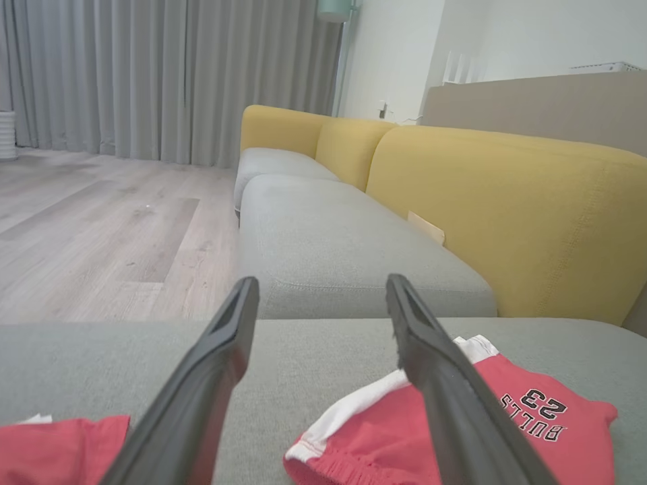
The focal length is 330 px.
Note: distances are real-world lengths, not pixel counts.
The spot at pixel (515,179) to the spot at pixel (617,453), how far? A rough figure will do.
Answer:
roughly 65cm
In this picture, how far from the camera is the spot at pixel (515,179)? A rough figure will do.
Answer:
roughly 80cm
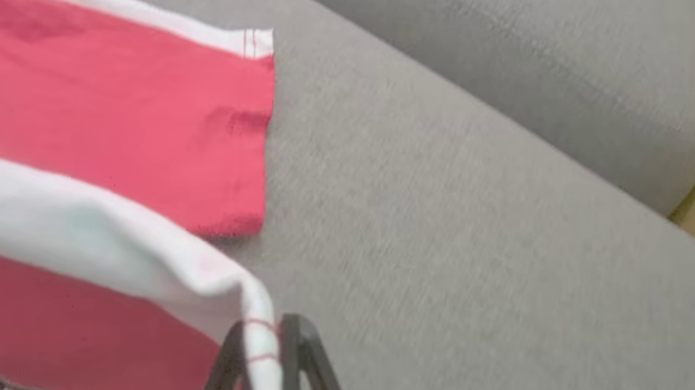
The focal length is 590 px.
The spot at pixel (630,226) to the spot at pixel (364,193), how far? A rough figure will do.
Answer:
roughly 19cm
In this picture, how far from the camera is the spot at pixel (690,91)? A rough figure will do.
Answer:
roughly 60cm
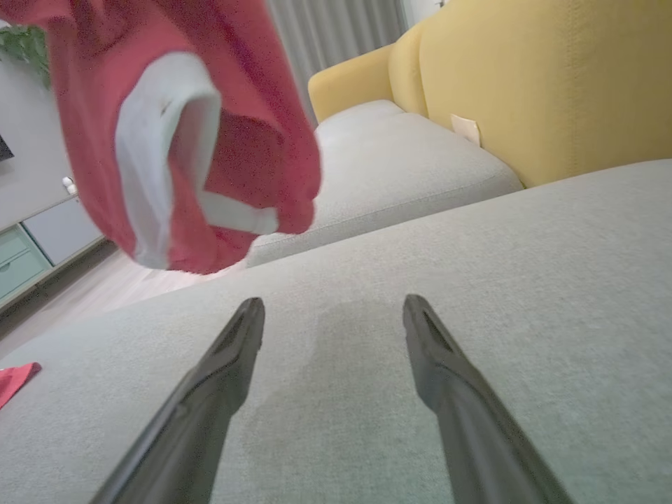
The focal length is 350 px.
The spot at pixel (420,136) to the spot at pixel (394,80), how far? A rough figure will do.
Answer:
roughly 150cm
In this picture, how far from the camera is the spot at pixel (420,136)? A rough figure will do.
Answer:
roughly 98cm
